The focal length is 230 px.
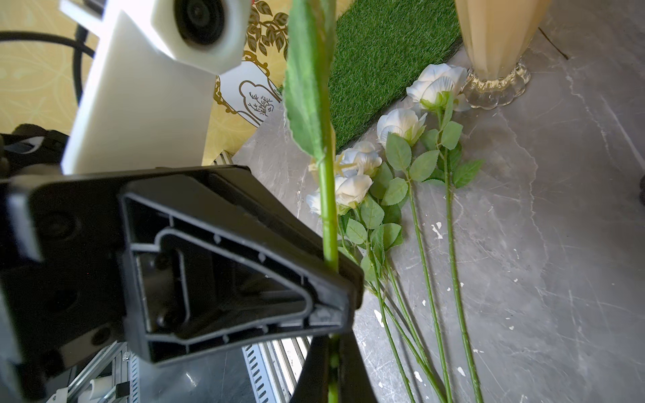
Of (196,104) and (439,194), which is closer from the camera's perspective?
(196,104)

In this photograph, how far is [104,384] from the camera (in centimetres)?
59.0

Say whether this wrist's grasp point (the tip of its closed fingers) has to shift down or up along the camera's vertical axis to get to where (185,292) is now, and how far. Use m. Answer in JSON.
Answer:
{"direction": "up", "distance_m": 0.017}

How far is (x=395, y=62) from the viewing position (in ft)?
1.546

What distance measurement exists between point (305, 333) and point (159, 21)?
11.0cm

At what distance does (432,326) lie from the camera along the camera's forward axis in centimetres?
30.7

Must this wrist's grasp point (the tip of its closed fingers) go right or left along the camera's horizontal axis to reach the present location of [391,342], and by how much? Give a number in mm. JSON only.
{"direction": "right", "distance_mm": 87}

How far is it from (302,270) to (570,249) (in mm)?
351

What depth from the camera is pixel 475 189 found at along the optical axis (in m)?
0.335

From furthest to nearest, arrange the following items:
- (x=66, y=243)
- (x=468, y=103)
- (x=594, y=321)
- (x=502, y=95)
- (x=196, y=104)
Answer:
(x=468, y=103) > (x=502, y=95) > (x=594, y=321) > (x=196, y=104) > (x=66, y=243)

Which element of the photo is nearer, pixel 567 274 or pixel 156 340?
pixel 156 340

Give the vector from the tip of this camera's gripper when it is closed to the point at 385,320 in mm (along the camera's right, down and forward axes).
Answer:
(82, 112, 240)

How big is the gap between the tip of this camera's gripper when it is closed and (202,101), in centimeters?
11.7

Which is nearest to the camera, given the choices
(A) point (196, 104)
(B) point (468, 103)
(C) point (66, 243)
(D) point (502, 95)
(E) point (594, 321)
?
(C) point (66, 243)

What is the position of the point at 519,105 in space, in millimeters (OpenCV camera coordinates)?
(287, -137, 342)

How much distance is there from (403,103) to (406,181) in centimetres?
15.5

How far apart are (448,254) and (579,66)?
12.28 inches

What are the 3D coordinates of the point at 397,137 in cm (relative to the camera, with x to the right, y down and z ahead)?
(11.1, -9.9, 37.3)

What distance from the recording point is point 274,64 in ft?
1.974

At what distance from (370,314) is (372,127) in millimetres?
321

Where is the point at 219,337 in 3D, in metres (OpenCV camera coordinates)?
(-0.044, 0.050, 0.089)

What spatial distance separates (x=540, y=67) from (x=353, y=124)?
0.301 metres

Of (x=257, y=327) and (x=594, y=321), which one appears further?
(x=594, y=321)

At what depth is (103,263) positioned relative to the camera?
8.5 cm

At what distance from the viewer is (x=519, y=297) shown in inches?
10.80

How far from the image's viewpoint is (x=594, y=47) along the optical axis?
320 mm

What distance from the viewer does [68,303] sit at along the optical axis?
79 mm
